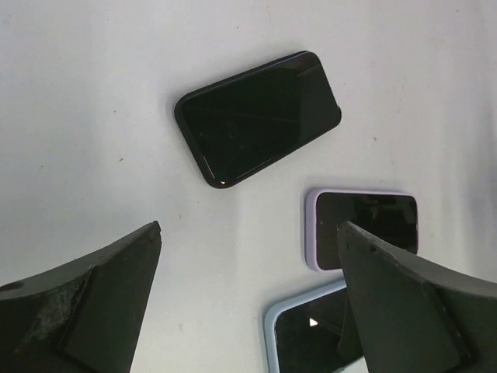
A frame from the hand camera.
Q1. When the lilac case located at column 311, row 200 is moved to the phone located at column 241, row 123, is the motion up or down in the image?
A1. up

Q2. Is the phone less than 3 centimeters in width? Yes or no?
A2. No.

